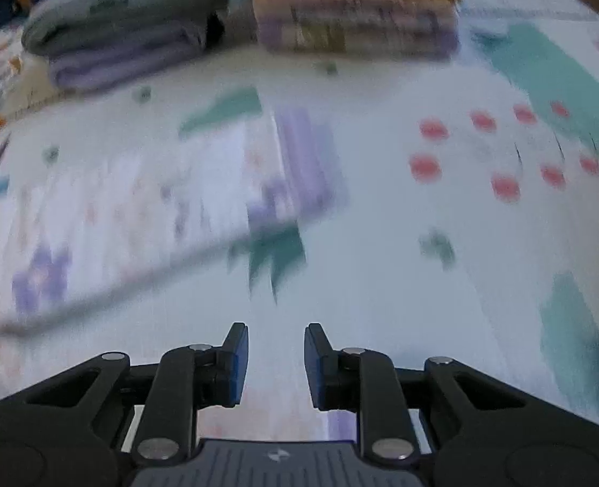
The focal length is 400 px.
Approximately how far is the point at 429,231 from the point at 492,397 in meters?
0.188

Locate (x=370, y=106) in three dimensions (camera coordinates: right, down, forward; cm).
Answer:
(6.3, -12.0, 33.1)

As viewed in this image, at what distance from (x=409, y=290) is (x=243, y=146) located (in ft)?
0.569

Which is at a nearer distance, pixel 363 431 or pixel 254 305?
pixel 363 431

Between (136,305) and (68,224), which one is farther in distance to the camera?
(68,224)

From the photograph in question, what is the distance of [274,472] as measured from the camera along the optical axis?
5.3 centimetres

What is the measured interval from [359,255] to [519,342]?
0.113 metres

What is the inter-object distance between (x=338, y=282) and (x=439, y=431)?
0.167 metres

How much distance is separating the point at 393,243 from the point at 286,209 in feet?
0.249

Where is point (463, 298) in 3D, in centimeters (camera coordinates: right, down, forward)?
(9.9, 3.3, 22.4)

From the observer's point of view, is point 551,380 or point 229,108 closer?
point 551,380

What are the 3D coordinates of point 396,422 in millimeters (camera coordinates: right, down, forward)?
(18, 32, 65)

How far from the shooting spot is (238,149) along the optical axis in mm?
311

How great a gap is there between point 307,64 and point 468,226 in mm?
236

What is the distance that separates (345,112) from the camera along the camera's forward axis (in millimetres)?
329

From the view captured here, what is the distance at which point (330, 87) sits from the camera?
35.1cm

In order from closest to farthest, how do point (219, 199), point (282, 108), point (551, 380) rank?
point (551, 380), point (219, 199), point (282, 108)

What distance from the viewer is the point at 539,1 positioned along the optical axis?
486 millimetres

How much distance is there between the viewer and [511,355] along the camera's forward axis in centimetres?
20.0

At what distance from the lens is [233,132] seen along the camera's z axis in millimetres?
324

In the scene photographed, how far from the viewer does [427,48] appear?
36.5 cm

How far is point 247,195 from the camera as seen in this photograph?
281mm

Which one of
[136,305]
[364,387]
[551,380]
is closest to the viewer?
[364,387]
